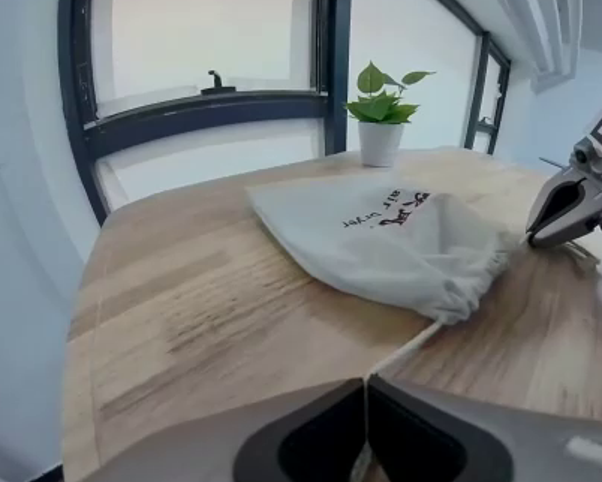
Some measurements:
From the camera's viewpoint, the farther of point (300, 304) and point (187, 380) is point (300, 304).
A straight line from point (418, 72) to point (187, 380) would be 610 millimeters long.
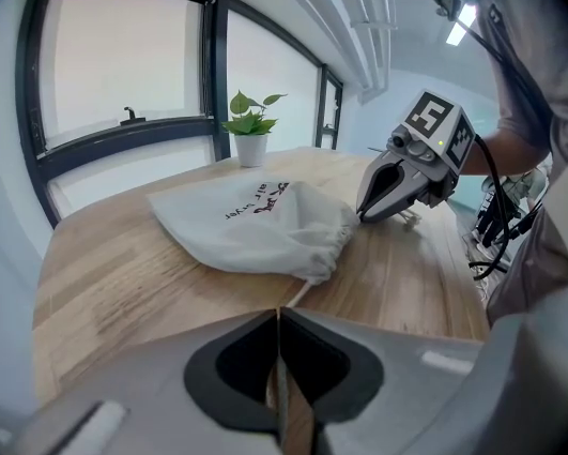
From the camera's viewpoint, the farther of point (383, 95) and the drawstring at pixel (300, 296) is point (383, 95).
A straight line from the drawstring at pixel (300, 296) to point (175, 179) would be 433 millimeters long.
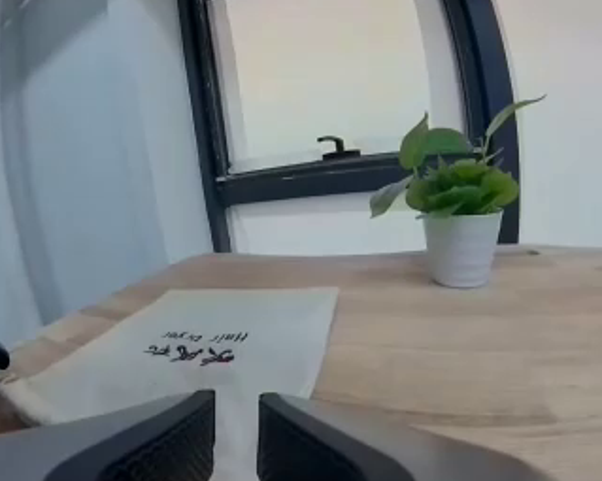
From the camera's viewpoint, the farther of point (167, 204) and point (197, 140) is point (197, 140).
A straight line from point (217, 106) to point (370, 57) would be 517 millimeters long.
